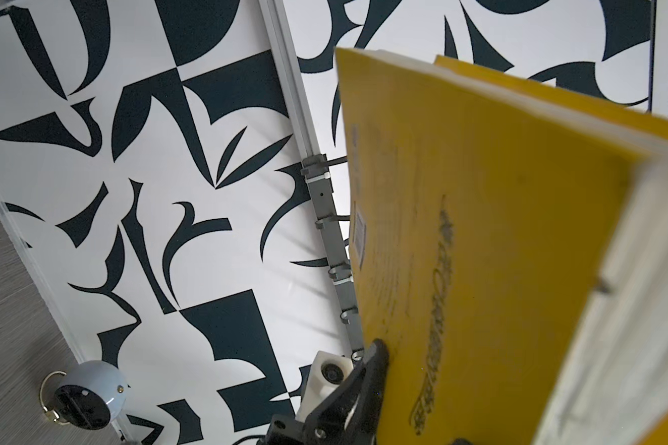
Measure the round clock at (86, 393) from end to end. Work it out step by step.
True size ~ 12.3 cm
Edge pixels: (41, 384), (124, 401)
Size in the image = sqrt((124 - 41)**2 + (401 - 384)**2) = 85 px
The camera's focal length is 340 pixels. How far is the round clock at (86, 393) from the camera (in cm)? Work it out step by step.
Depth = focal length * true size / size in the image = 340 * 12.3 / 85 = 49.2 cm
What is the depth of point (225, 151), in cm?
50.7
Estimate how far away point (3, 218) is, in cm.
52.9
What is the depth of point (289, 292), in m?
0.577
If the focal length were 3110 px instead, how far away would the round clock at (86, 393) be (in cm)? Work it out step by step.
Depth = focal length * true size / size in the image = 3110 * 12.3 / 85 = 450.0 cm
